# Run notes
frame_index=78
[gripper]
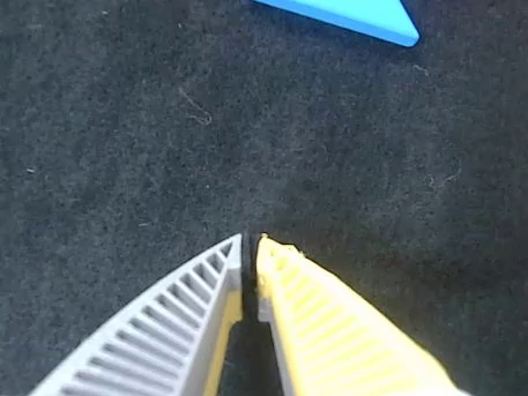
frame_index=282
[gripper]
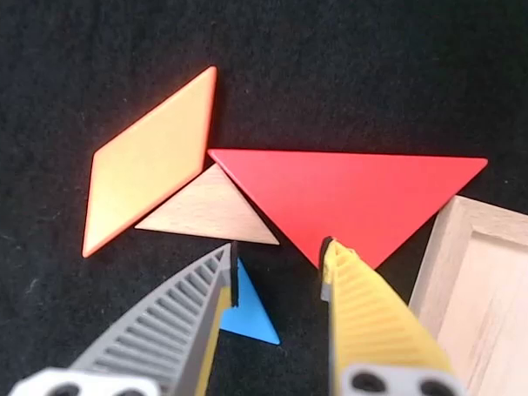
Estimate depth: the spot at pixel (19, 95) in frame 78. About 14.2 centimeters.
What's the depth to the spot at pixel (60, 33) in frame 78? About 14.2 centimeters.
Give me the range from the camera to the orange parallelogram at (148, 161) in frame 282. About 12.6 centimeters.
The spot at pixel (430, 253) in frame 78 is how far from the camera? About 13.6 centimeters.
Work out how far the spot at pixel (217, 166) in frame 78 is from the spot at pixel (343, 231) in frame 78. About 3.7 centimeters.
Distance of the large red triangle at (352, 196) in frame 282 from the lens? About 13.4 centimeters.
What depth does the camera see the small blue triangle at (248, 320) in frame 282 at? About 13.3 centimeters.
